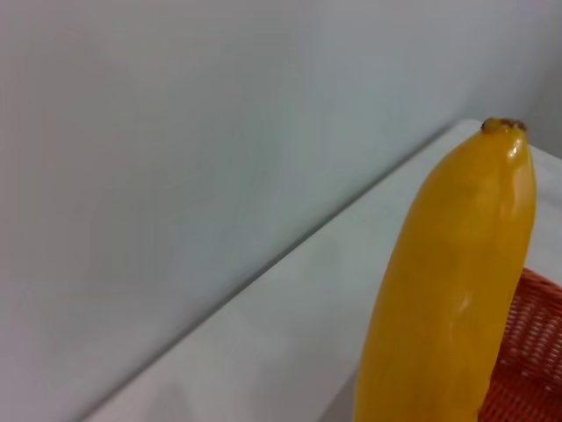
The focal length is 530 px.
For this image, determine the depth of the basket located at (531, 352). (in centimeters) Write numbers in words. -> Forty-nine centimetres
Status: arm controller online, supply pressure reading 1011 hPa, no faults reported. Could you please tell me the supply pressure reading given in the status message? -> 1011 hPa
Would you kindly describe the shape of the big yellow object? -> Long and rounded, slightly curved
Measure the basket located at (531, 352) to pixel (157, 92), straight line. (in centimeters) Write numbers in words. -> Forty centimetres
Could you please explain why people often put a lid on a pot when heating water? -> A lid keeps the heat in, so the water boils sooner.
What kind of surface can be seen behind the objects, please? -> A plain, pale surface beside a wall
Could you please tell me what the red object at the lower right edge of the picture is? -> It looks like a red woven basket.
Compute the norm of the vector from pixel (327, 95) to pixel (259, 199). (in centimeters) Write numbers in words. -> Eleven centimetres
